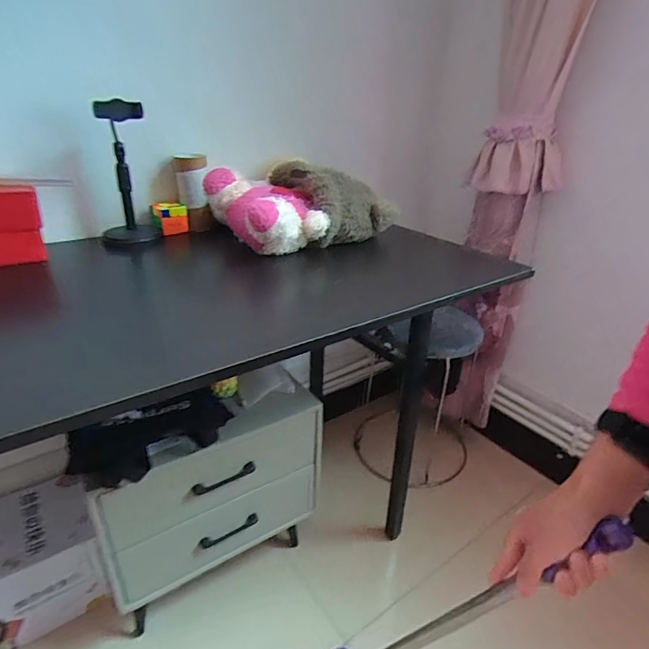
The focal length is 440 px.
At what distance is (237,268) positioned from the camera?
0.87 meters

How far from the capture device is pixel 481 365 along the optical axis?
1.32 m

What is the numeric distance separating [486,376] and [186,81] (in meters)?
1.09

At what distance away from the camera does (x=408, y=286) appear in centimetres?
100.8

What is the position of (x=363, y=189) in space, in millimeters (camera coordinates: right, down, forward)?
(81, -283, 929)

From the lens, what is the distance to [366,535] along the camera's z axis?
1177 millimetres

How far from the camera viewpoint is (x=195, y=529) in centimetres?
87.3

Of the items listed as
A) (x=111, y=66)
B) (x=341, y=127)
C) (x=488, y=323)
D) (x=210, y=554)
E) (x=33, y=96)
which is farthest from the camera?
(x=488, y=323)

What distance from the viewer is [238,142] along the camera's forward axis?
96.5 centimetres

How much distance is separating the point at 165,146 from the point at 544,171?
87.3cm

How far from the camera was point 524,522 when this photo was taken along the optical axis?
15.79 inches

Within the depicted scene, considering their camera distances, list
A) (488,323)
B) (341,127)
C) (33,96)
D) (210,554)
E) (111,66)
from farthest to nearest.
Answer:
(488,323) > (341,127) > (210,554) > (33,96) > (111,66)

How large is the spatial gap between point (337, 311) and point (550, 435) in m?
0.79

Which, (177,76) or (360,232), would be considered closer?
(177,76)

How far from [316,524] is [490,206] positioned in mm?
938

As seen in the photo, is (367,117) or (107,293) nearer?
(107,293)

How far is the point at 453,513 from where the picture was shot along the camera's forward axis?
4.109 ft

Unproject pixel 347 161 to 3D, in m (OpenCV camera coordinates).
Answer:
(0.065, -0.464, 1.265)

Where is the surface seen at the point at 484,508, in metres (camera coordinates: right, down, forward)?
(0.457, 0.526, 1.267)

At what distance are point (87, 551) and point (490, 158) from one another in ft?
4.05

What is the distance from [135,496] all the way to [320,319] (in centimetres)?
49.8

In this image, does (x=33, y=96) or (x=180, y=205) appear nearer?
(x=33, y=96)

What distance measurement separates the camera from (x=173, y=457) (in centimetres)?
78.9
